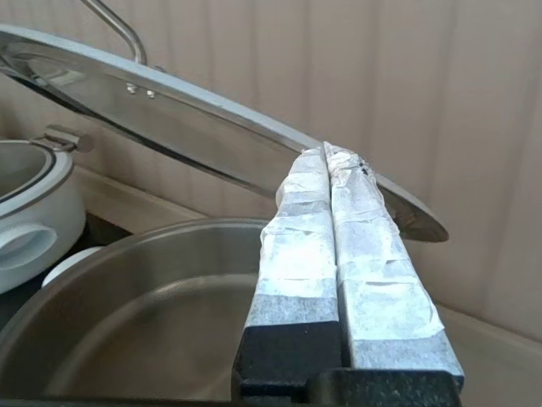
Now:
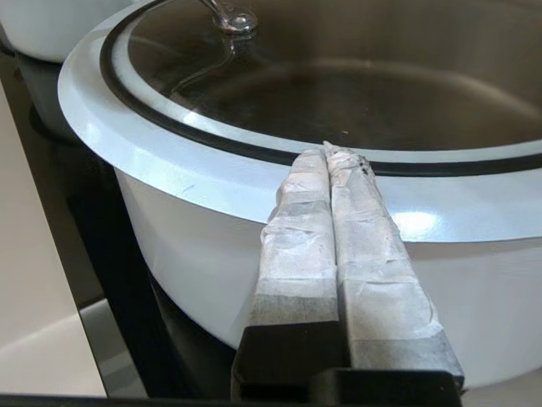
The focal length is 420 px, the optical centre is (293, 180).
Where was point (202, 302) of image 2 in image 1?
out of view
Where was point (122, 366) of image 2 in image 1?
out of view
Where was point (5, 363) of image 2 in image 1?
out of view
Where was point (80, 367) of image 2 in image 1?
out of view
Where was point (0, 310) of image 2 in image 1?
out of view
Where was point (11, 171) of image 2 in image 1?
out of view
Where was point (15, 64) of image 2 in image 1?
out of view
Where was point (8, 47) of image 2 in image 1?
out of view
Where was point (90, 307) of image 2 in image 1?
out of view
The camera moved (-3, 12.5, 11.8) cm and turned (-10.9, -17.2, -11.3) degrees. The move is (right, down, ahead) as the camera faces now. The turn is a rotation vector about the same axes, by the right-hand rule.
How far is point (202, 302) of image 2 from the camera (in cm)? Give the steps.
In image 1: out of view, so can't triangulate
Depth by eye ≈ 19.9 cm
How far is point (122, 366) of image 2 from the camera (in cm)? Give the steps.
In image 1: out of view, so can't triangulate
Depth by eye ≈ 20.3 cm
